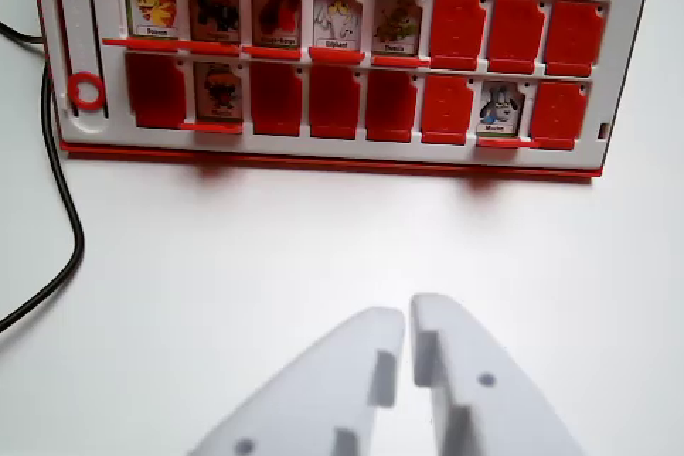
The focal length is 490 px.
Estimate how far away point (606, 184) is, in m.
0.294
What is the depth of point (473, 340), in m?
0.083
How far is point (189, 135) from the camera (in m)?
0.271
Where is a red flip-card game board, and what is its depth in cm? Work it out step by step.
Location: (322, 150)
Opposite edges: (48, 58), (630, 58)
Span in pixels = 630 - 48 = 582 px
Real span ~ 30.4 cm
Distance = focal length * real span / span in pixels = 490 * 30.4 / 582 = 25.6 cm
